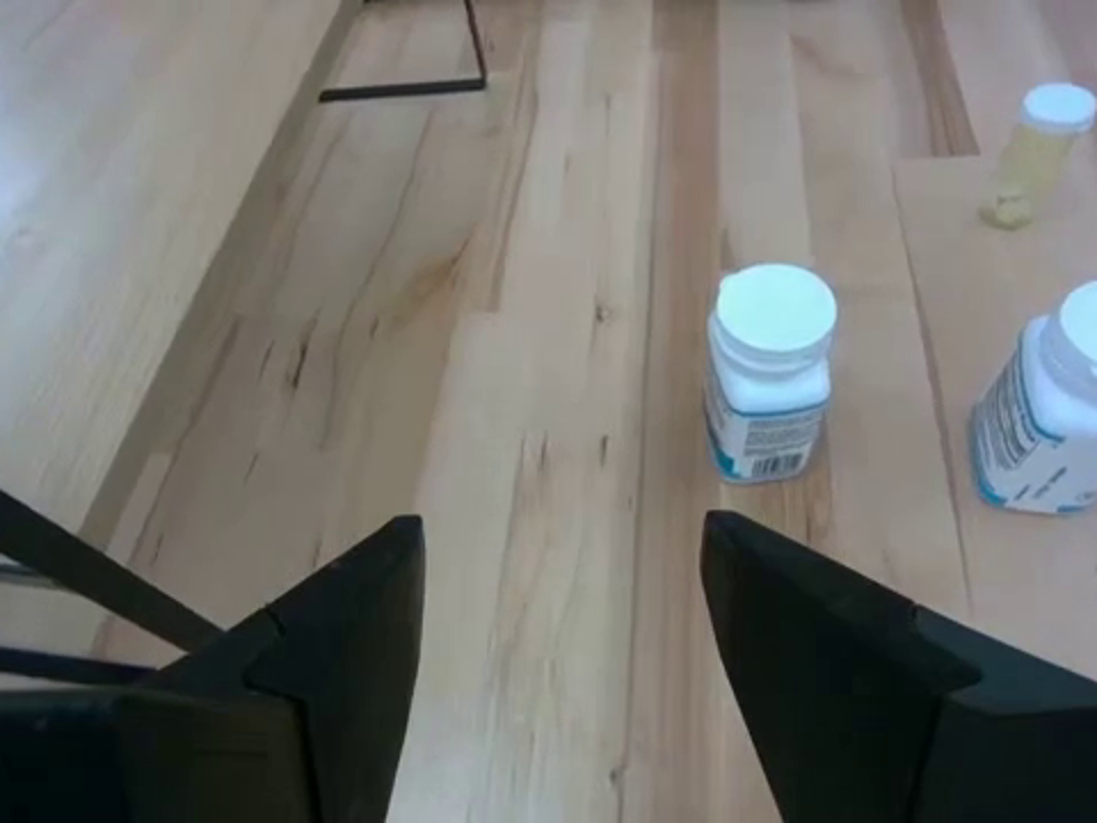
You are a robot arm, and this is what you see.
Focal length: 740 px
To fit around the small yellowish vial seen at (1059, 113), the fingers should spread 2.6 centimeters.
